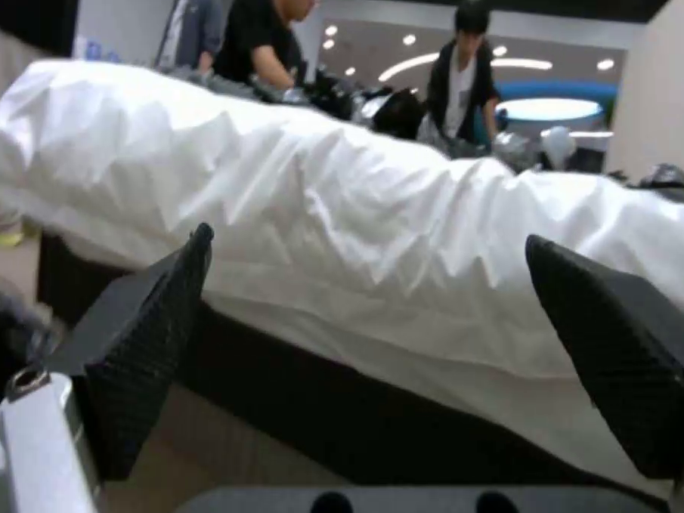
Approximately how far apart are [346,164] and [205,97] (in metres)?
0.244

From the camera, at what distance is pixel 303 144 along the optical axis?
46.0cm

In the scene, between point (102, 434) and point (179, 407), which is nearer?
point (102, 434)

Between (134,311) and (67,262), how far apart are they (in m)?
0.738

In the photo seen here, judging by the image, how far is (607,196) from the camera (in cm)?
37.5

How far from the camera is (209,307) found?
539 millimetres

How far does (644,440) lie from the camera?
0.077 meters

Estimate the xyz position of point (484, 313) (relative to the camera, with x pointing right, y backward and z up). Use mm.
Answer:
(145, -370, -44)

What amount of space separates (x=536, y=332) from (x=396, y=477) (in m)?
0.236

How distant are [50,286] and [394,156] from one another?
2.289 feet

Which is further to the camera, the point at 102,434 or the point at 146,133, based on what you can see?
the point at 146,133

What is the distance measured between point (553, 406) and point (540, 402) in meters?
0.013

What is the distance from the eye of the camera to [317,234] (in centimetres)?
43.6

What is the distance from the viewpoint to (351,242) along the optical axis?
421 mm

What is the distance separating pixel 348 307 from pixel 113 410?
355mm

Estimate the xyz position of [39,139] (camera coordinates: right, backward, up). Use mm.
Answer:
(-453, -541, 132)

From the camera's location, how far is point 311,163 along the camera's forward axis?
0.452m

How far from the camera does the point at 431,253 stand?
386mm

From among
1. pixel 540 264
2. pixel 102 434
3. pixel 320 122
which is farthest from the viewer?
pixel 320 122

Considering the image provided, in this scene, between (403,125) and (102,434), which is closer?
(102,434)

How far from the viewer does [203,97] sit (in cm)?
53.4

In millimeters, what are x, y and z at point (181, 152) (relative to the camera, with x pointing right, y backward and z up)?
(-215, -486, 105)

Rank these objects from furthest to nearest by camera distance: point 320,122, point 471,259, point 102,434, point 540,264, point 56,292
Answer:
point 56,292, point 320,122, point 471,259, point 540,264, point 102,434
